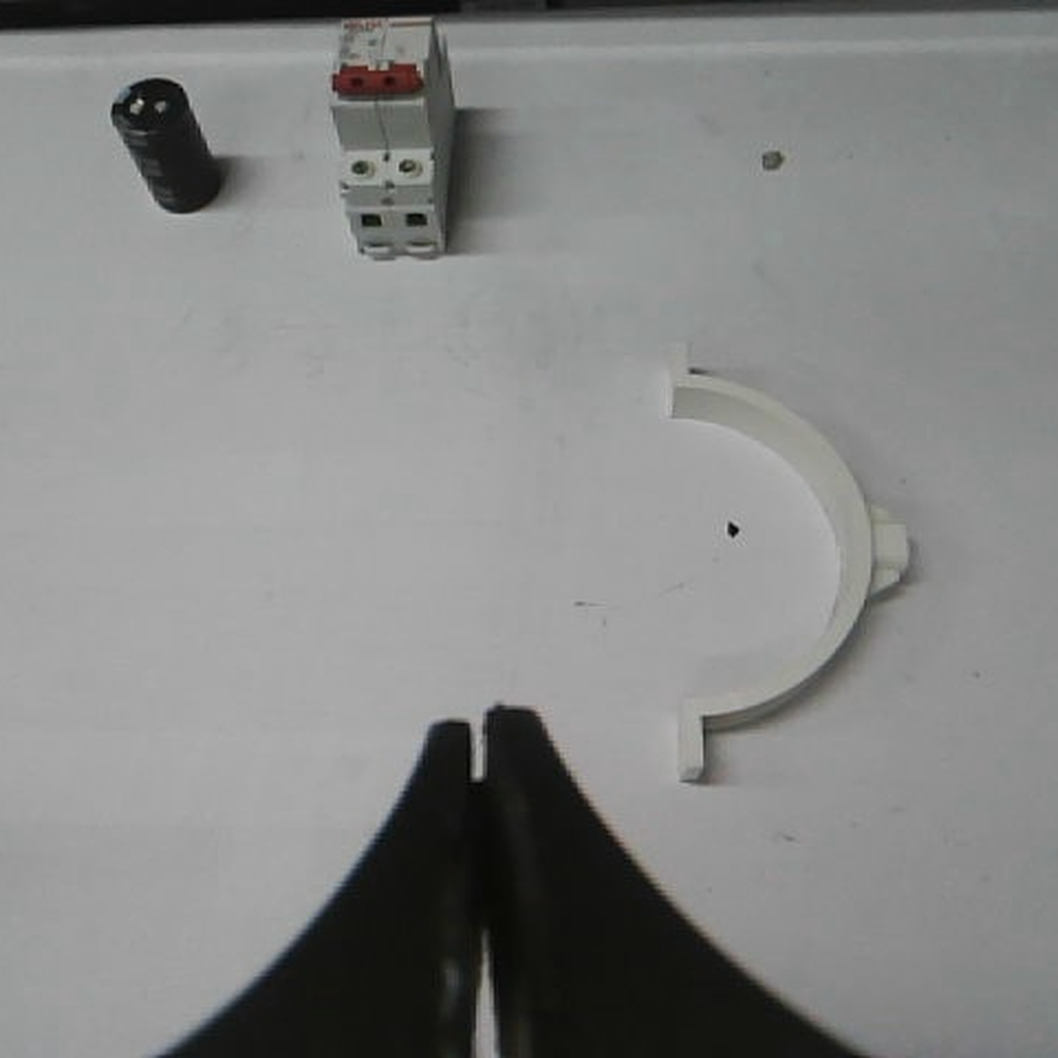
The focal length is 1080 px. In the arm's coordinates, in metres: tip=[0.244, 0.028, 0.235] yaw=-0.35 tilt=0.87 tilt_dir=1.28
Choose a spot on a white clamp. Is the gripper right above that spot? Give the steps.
White clamp: at (871, 541)
Spot straight below the gripper: (566, 993)
Gap right in the image ≈ 0.106 m
Gap up in the image ≈ 0.127 m
Image right, in the arm's axes = (cos(yaw), sin(yaw)) = (cos(-0.35), sin(-0.35)) = (0.939, -0.343)
Image up, in the arm's axes = (-sin(yaw), cos(yaw)) = (0.343, 0.939)
Move = gap right · image right + gap up · image up = 0.106 · (0.939, -0.343) + 0.127 · (0.343, 0.939) = (0.143, 0.083) m
Goal = tip + move = (0.244, 0.028) + (0.143, 0.083) = (0.387, 0.111) m
Distance to move = √(0.143² + 0.083²) = 0.165 m
Lined up (within 0.02 m)? 0.165 ≥ 0.02, so no
